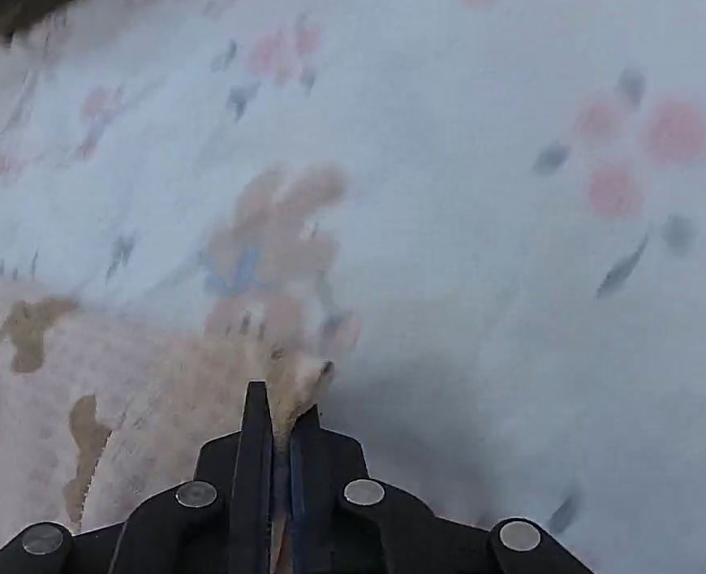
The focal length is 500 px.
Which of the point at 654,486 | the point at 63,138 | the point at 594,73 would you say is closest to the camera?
the point at 654,486

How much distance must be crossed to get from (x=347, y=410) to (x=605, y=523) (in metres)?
0.067

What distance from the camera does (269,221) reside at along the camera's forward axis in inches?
5.69

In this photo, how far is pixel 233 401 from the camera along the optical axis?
0.130m

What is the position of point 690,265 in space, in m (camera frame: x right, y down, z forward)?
(0.075, -0.004, 0.092)

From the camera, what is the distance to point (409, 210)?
123mm

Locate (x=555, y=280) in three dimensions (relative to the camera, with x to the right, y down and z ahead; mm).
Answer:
(45, -1, 104)

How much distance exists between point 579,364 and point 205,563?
82 mm

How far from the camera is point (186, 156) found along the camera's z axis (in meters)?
0.166

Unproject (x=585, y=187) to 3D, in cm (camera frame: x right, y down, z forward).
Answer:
(5.4, -2.2, 10.5)

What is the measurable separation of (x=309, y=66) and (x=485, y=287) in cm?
9.3

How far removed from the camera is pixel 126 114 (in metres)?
0.184

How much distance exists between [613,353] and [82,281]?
180mm

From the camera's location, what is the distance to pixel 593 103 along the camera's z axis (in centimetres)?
10.9

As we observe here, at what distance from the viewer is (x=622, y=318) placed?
3.78 inches

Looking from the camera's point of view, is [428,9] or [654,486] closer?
[654,486]

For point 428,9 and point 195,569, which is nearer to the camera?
point 195,569

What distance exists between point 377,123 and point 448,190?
1.20 inches

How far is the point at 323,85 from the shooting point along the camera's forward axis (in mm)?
146

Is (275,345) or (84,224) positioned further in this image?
(84,224)

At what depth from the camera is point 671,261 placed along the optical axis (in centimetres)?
9.4

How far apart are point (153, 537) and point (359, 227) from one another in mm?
89

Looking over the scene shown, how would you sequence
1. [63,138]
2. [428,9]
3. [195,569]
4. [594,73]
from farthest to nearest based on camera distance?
1. [63,138]
2. [428,9]
3. [594,73]
4. [195,569]
